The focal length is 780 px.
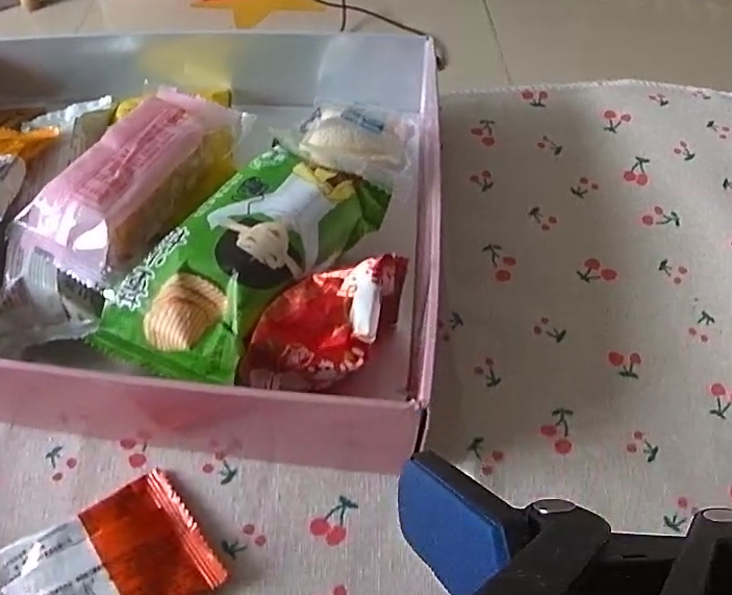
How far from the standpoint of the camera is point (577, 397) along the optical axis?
0.272 m

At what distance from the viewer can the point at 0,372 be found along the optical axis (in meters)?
0.229

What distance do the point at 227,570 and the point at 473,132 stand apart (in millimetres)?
225

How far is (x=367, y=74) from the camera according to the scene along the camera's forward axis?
0.353m

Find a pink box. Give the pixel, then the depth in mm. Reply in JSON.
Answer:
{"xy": [180, 393], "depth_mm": 225}

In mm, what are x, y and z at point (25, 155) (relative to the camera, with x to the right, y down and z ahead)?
(-139, -59, 296)

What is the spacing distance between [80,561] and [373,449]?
9.8 centimetres

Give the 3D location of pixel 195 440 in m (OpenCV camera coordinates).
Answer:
(-0.055, 0.047, 0.250)

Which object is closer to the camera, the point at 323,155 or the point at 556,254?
the point at 323,155

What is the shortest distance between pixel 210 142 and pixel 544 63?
724mm

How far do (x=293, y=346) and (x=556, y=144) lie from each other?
18.3cm

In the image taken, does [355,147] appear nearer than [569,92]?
Yes

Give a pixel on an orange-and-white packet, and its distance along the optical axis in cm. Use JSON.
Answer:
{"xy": [98, 565], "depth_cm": 22.1}

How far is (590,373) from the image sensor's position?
27.8cm

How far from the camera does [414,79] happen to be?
35.3 cm

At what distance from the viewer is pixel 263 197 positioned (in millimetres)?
271

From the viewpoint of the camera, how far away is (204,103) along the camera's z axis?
0.312 m

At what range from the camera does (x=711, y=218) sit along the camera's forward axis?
1.043ft

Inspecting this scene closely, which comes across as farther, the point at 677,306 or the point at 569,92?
the point at 569,92
